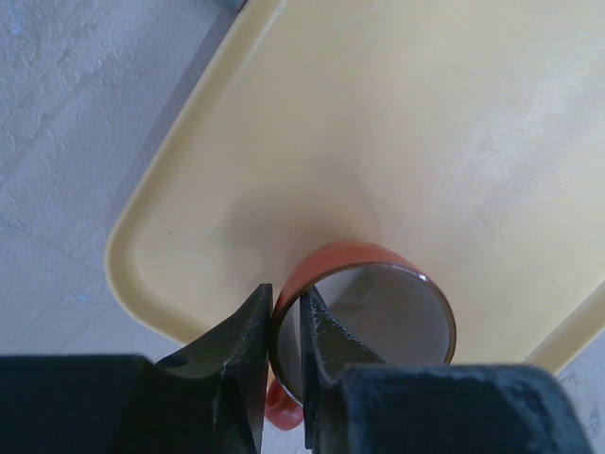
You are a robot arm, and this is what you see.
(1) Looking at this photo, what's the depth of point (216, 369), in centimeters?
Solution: 6.7
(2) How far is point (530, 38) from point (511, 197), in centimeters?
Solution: 6.7
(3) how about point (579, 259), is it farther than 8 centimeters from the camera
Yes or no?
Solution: Yes.
